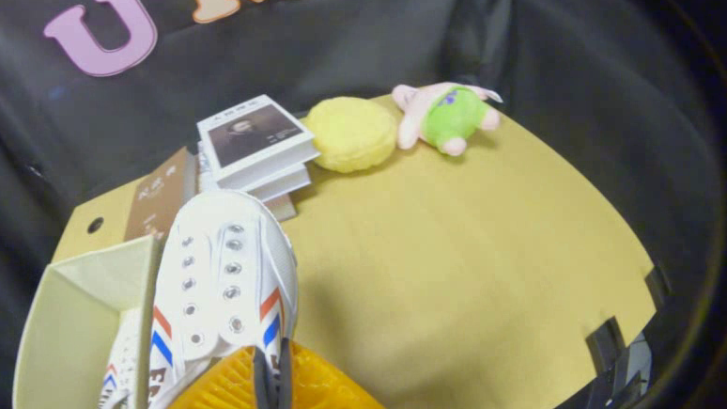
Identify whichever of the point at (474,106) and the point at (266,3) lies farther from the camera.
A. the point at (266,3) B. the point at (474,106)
A.
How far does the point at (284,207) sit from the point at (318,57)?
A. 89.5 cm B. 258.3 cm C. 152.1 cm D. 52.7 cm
D.
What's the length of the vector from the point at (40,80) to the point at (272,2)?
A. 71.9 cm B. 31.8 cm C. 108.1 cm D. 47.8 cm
A.
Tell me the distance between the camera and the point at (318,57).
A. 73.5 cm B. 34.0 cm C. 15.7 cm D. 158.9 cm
A.
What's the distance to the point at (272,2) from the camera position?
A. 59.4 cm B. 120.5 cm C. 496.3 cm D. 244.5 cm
A.
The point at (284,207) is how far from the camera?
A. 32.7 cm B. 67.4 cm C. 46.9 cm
C.
